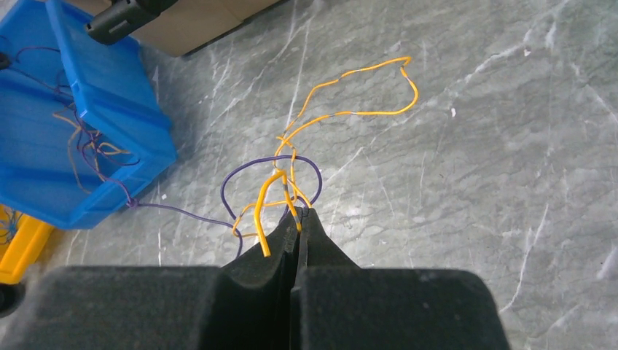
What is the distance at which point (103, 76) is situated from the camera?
0.33 m

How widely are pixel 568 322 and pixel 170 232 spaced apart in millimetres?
380

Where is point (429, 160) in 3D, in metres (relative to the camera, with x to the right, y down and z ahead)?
(0.099, -0.011, 0.271)

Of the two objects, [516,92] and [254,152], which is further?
[254,152]

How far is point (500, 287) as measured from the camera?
0.783ft

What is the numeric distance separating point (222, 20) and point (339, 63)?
143 millimetres

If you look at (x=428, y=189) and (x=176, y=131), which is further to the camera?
(x=176, y=131)

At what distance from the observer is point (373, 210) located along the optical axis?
284 mm

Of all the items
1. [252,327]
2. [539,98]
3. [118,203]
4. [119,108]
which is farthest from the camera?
[118,203]

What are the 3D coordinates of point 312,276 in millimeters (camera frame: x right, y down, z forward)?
(0, 11, 33)

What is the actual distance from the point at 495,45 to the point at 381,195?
0.16 m

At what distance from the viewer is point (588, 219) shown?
0.23 m

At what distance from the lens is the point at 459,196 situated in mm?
258

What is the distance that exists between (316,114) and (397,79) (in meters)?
0.08

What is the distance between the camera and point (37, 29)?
0.38m

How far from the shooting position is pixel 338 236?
292mm

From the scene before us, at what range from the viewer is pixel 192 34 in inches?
14.02
